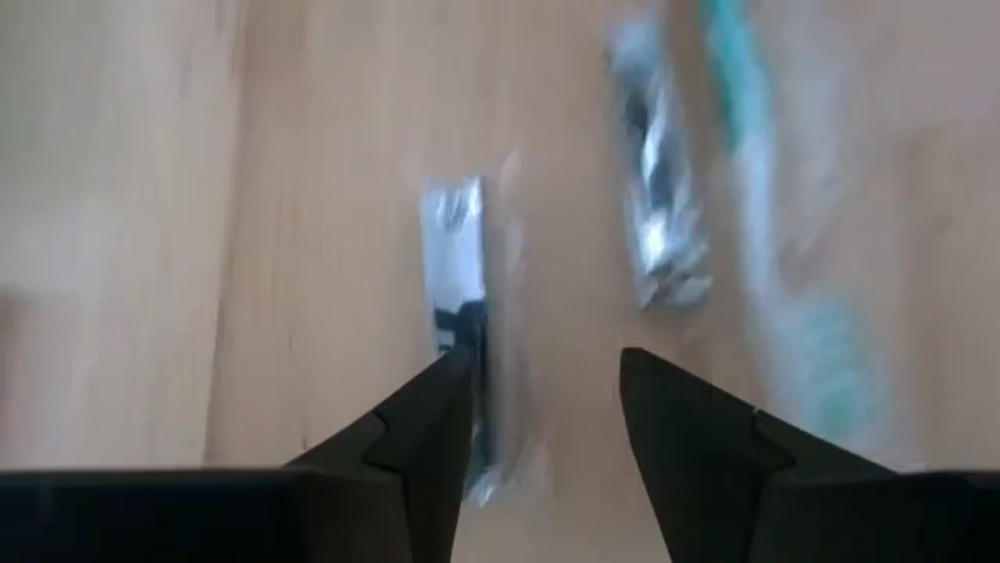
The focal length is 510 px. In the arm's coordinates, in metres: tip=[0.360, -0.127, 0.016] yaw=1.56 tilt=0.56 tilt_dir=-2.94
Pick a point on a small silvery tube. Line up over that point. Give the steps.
Small silvery tube: pixel (664, 229)
Going straight down, the gripper lands at: (555, 377)
Offset right in the picture ≈ 0.028 m
Offset up in the picture ≈ 0.034 m
Picture right, in the arm's axes = (cos(yaw), sin(yaw)) = (cos(1.56), sin(1.56)) = (0.011, 1.000)
Picture up, in the arm's axes = (-sin(yaw), cos(yaw)) = (-1.000, 0.011)
Move = offset right × picture right + offset up × picture up = 0.028 × (0.011, 1.000) + 0.034 × (-1.000, 0.011) = (-0.034, 0.028) m
Target = tip + move = (0.360, -0.127) + (-0.034, 0.028) = (0.326, -0.099) m
Length of the move = √((-0.034)² + 0.028²) = 0.044 m
Lined up before moving (within 0.02 m)? 0.044 ≥ 0.02, so no
